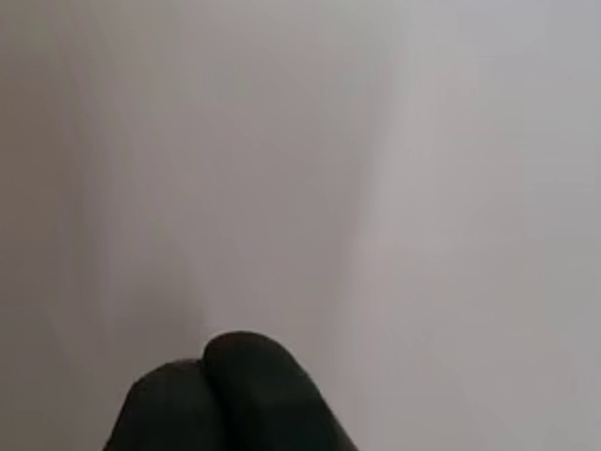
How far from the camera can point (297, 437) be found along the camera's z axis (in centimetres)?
7.0

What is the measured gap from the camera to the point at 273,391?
7.6 cm

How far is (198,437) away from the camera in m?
0.071

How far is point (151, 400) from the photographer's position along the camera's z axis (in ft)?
0.252

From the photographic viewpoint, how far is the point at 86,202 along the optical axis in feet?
0.476

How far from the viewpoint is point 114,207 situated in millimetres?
147

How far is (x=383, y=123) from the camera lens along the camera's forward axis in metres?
0.185

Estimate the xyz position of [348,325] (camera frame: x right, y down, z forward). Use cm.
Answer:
(0.8, 1.8, 15.4)

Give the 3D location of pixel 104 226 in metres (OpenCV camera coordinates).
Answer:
(-0.034, 0.000, 0.144)

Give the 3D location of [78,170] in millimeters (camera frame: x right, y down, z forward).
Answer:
(-39, -10, 148)

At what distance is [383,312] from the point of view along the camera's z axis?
15.9 cm

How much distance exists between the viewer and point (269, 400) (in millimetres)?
75
